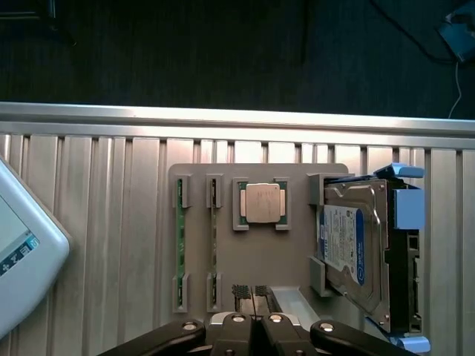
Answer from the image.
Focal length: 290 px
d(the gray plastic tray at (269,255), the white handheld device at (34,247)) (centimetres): 24.9
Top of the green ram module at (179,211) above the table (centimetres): 3.1
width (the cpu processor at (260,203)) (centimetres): 5.2
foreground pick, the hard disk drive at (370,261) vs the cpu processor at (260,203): hard disk drive
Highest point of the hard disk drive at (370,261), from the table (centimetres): 15.7
